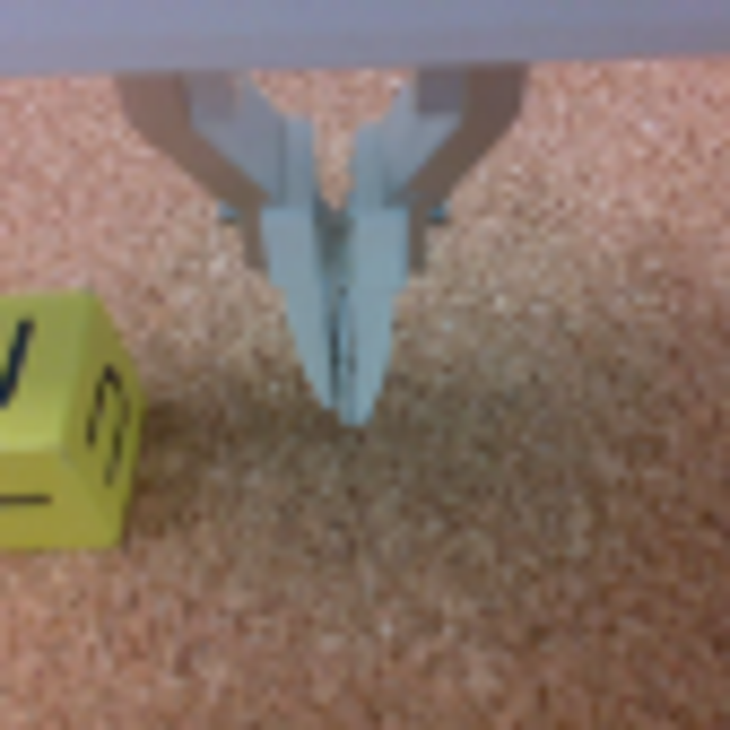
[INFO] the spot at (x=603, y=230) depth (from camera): 218mm.
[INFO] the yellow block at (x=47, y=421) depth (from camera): 150mm.
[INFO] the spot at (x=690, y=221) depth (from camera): 217mm.
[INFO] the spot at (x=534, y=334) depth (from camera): 199mm.
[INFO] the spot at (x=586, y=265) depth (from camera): 211mm.
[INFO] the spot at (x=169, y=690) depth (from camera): 155mm.
